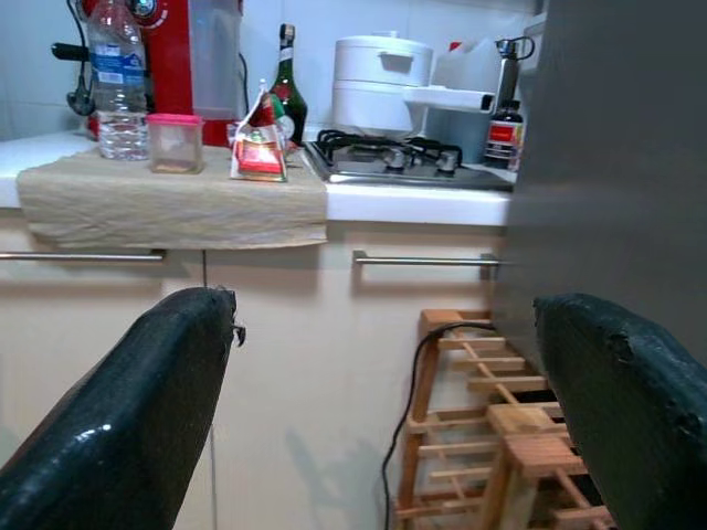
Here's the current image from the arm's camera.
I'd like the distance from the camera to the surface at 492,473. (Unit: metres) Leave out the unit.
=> 0.428
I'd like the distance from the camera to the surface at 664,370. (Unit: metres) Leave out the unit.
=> 0.064
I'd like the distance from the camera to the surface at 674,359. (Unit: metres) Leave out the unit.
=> 0.066
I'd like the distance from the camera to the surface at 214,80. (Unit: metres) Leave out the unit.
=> 0.781
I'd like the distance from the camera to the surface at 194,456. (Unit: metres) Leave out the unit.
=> 0.079
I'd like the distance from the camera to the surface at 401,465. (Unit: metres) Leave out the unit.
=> 0.701
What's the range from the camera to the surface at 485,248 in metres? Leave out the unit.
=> 0.591
